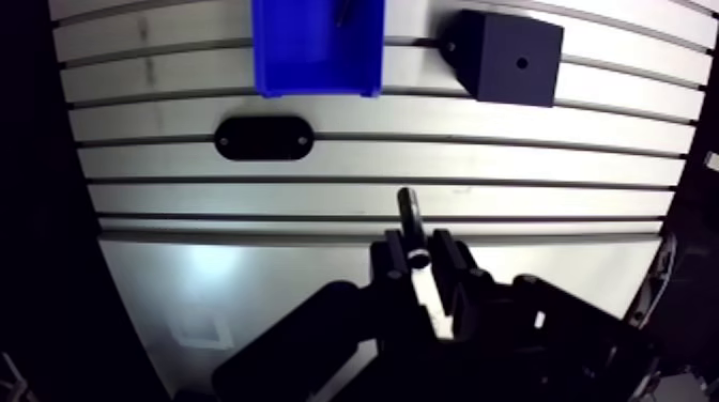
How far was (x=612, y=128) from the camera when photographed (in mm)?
403

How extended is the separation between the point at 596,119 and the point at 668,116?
125 millimetres

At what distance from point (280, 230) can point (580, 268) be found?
0.408m

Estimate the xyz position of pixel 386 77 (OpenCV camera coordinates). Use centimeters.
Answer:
(4.2, -12.5, 38.6)

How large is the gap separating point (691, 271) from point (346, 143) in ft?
8.484

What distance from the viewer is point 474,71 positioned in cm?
32.4

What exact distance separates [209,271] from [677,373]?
3.702 m

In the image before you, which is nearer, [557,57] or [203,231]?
[557,57]

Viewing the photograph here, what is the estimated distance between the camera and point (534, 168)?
1.422ft

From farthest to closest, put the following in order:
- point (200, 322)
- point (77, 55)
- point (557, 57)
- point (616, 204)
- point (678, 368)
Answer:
point (678, 368) → point (200, 322) → point (616, 204) → point (77, 55) → point (557, 57)

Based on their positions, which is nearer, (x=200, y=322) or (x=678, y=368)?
(x=200, y=322)

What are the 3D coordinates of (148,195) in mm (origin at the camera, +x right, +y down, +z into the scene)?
(-236, -12, 455)

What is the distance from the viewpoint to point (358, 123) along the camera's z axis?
0.411 m

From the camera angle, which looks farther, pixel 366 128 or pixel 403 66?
pixel 366 128

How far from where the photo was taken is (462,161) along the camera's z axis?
16.98 inches

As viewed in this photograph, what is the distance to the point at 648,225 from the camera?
0.474 m

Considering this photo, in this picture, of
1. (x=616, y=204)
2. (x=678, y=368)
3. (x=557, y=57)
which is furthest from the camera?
(x=678, y=368)

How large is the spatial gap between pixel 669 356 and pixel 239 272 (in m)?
3.302

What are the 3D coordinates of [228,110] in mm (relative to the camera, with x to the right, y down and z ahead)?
(-119, -97, 404)

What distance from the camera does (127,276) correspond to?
50.4cm

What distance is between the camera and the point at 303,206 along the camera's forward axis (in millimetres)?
462

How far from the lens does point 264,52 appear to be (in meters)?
0.311

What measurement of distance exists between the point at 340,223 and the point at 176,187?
198mm
